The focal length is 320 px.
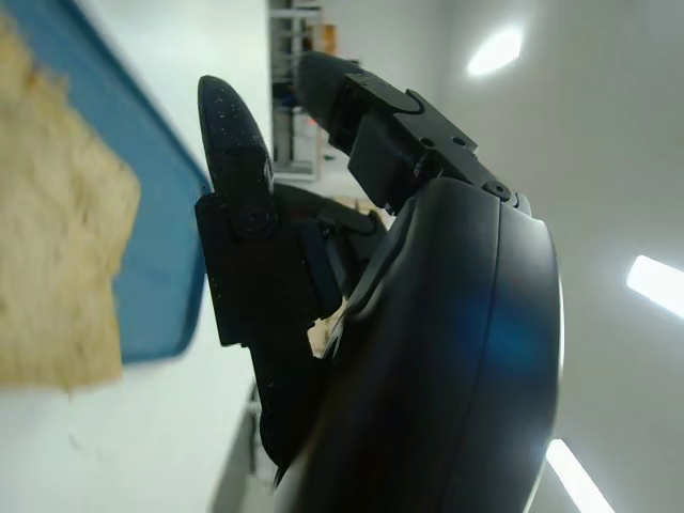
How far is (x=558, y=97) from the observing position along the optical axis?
2.533 metres

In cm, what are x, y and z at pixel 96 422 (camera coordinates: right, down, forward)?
(-14.2, 10.2, 19.0)

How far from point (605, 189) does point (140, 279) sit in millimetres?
2873

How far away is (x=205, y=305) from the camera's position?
328mm

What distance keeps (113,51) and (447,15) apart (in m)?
3.859

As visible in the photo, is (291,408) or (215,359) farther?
(215,359)

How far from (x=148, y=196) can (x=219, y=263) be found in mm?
179

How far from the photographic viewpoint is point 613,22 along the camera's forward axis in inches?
84.79

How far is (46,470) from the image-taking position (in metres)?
0.155

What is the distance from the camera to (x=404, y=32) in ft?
10.272

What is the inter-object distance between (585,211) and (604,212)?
0.412 ft

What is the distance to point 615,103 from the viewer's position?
2165 mm

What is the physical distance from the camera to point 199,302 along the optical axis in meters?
0.309

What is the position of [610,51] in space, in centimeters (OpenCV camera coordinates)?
(193.3, -140.0, 217.9)

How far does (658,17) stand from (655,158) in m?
0.907

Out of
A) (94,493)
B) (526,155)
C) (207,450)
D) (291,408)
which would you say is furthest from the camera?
(526,155)

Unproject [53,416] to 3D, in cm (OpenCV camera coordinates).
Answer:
(-14.2, 8.3, 16.0)

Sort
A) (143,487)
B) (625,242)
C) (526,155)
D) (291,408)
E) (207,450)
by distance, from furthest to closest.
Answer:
(526,155)
(625,242)
(207,450)
(143,487)
(291,408)

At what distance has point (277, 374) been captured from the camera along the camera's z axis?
0.071 meters

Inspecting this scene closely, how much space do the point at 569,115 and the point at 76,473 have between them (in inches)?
126.84

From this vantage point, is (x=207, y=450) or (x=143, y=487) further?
(x=207, y=450)

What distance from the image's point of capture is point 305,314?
7.4 centimetres

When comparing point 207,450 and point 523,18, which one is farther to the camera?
point 523,18
